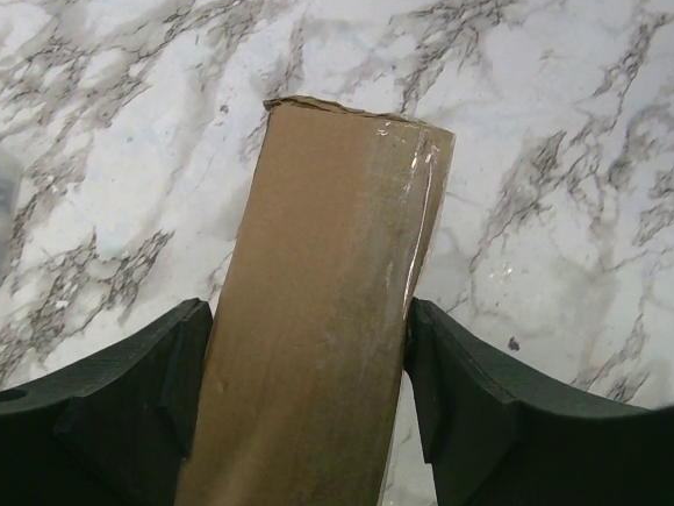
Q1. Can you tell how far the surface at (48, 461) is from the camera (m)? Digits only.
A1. 0.060

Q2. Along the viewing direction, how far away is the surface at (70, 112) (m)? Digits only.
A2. 0.344

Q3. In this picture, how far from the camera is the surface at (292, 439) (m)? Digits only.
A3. 0.129

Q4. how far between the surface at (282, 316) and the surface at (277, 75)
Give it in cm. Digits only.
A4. 27.3

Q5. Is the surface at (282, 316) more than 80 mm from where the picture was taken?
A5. yes

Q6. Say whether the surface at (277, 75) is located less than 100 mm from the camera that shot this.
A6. no

